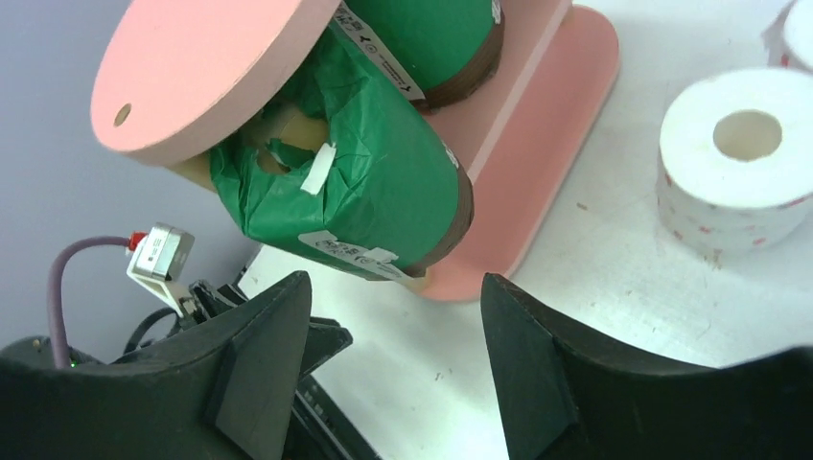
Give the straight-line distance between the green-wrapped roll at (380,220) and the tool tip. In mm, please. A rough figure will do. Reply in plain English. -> Close to 63 millimetres.
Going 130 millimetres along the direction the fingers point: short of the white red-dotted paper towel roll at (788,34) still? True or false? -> True
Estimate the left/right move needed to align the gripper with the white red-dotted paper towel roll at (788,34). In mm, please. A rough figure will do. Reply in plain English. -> Close to 280 millimetres to the right.
